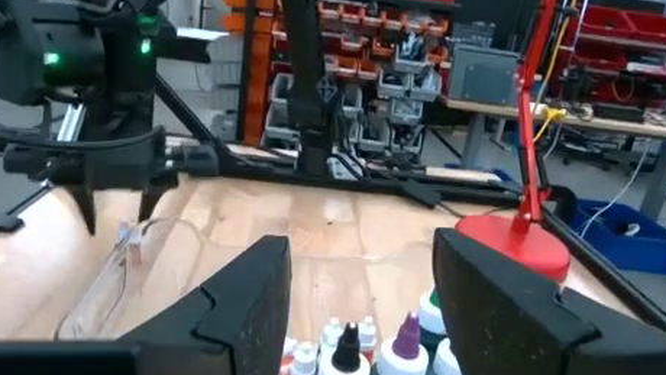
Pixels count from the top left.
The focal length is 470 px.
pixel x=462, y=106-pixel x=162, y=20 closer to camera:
pixel x=162, y=20
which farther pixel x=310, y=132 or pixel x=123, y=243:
pixel x=310, y=132
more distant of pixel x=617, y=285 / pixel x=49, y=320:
pixel x=617, y=285
